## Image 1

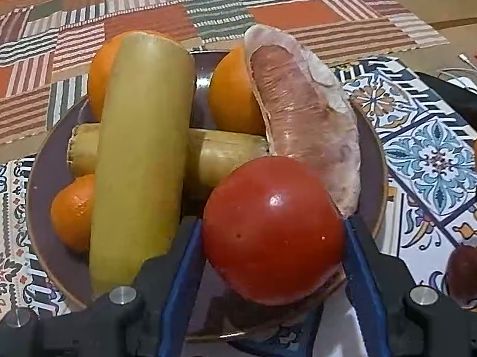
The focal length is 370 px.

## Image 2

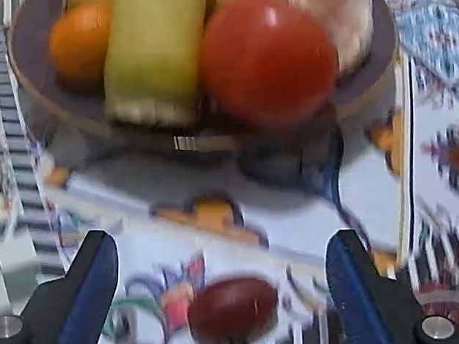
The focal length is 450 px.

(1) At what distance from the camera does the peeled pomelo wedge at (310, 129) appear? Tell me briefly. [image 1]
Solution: The camera is 16.3 cm from the peeled pomelo wedge at (310, 129).
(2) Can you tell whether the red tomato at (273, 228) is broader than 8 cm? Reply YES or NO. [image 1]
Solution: NO
